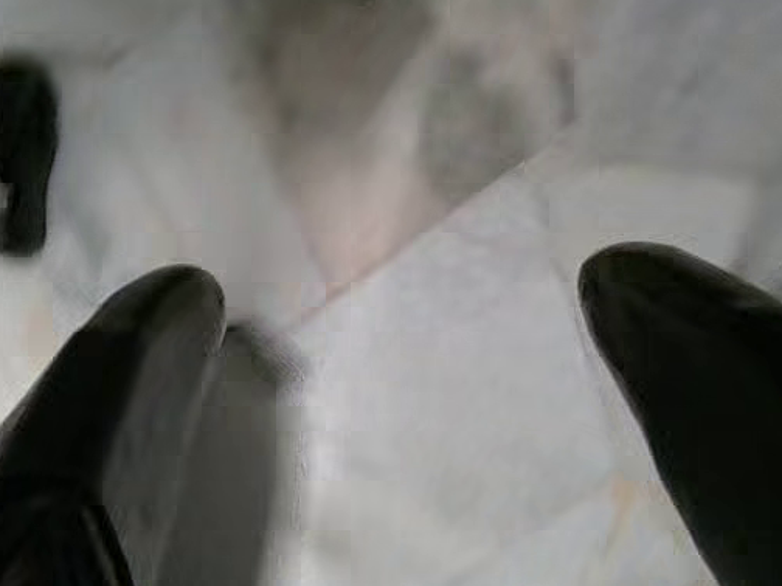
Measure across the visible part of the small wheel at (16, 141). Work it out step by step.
Physical size ≈ 18.3 cm
Edge pixels: (3, 252), (27, 58)
Size in pixels = √((27 - 3)² + (252 - 58)²) = 195 px
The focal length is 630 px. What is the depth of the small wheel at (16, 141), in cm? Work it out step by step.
Distance from the camera = focal length × physical size / size in pixels = 630 × 18.3 / 195 = 59.1 cm
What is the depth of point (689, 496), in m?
0.077
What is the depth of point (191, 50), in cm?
60.3
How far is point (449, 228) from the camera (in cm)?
62.9
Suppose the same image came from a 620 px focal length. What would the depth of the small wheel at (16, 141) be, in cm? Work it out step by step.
Distance from the camera = focal length × physical size / size in pixels = 620 × 18.3 / 195 = 58.2 cm
